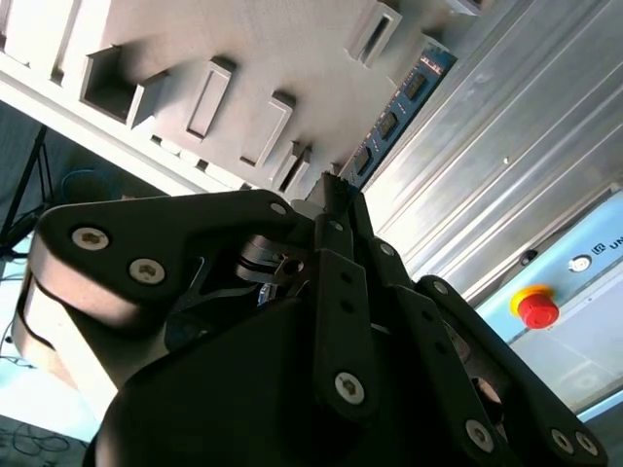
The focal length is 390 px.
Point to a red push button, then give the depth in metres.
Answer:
(537,310), 0.309 metres

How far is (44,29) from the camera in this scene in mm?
261

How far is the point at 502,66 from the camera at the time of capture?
0.868 ft

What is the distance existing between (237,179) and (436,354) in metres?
0.258

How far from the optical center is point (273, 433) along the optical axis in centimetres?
6.1

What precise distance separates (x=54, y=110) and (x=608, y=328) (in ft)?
1.679

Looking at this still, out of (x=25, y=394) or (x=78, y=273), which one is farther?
(x=25, y=394)

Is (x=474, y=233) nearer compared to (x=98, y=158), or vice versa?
(x=474, y=233)

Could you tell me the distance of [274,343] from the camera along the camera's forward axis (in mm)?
77

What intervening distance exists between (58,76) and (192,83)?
0.102 meters

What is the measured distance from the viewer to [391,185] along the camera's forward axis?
1.037 ft

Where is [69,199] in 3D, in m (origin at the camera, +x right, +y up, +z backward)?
(-0.772, 0.098, -1.226)

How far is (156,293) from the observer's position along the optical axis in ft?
0.237

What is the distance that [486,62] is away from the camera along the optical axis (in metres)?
0.263

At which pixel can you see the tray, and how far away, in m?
(196,38), 0.254 m

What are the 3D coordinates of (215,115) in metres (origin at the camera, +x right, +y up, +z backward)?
(-0.069, 0.084, -0.282)

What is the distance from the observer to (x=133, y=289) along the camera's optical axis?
71mm

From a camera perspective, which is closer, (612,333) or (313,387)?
(313,387)

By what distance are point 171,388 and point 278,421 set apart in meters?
0.018
